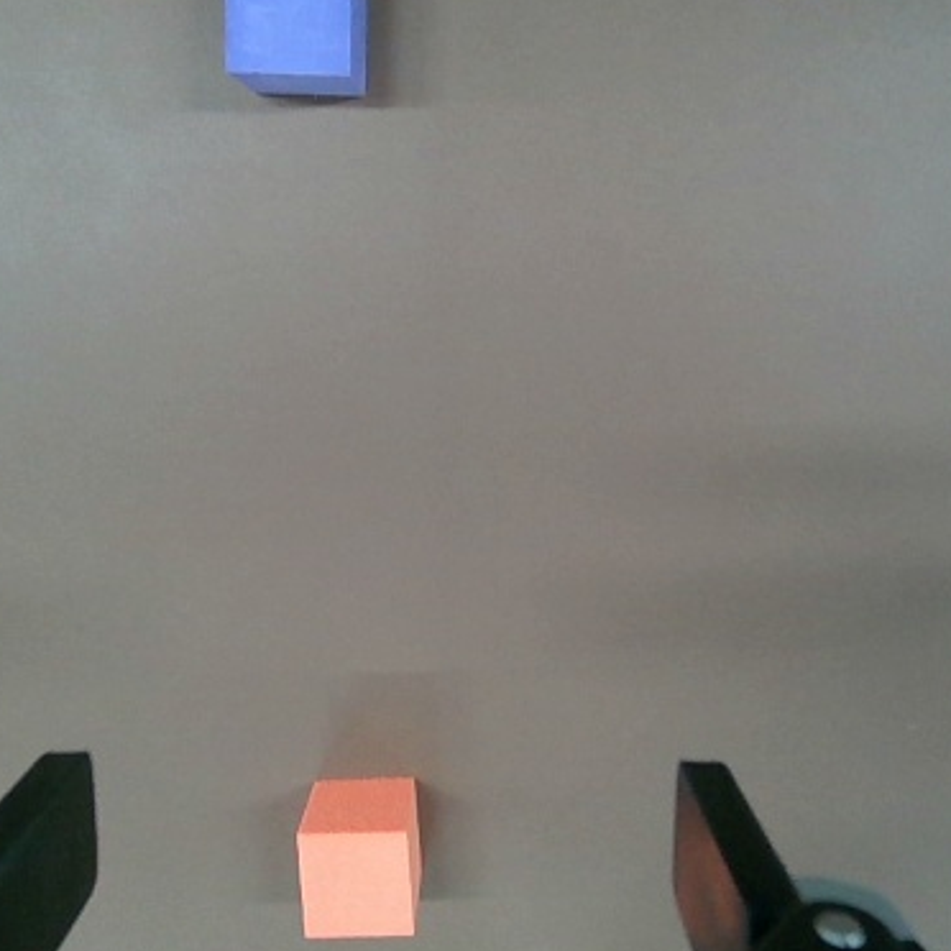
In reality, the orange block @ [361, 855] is 7 centimetres wide.
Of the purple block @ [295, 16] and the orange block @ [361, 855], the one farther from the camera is the orange block.
